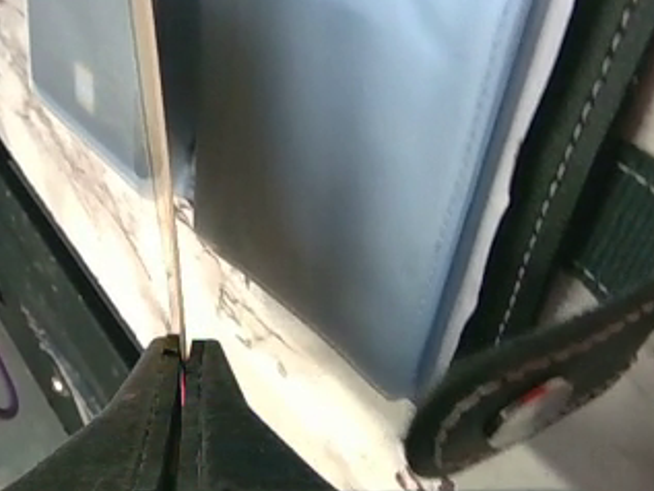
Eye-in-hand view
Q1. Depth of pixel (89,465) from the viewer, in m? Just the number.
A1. 0.084

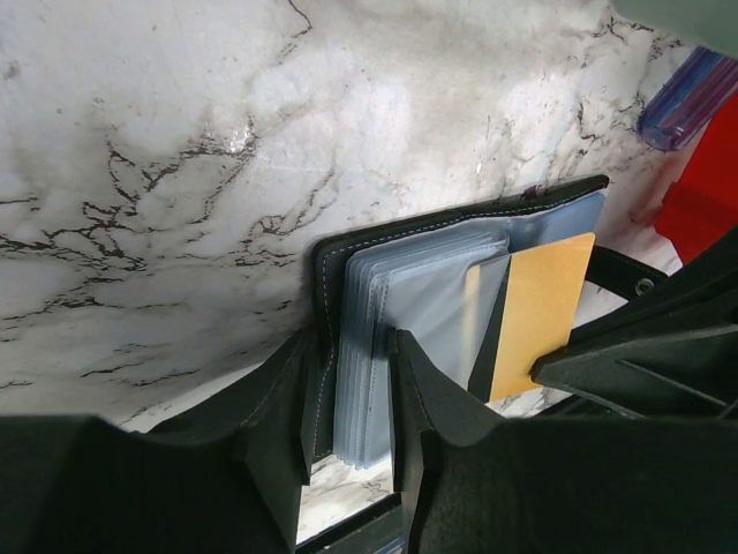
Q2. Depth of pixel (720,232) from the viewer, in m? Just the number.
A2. 0.262

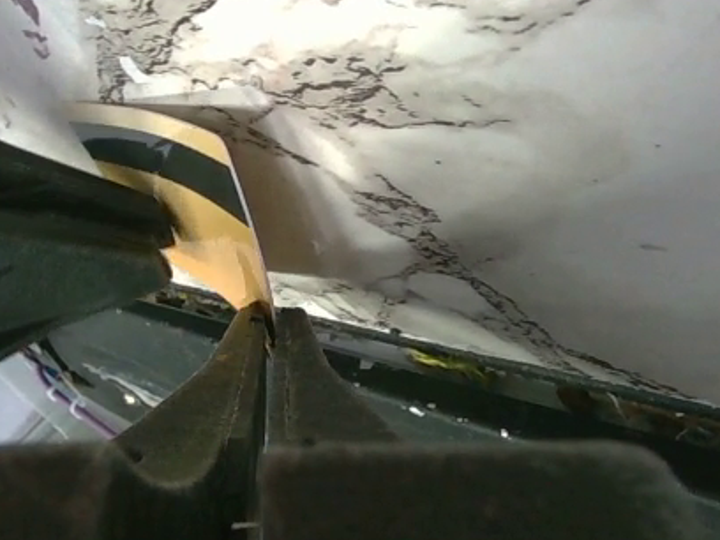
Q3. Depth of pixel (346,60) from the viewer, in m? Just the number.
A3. 0.105

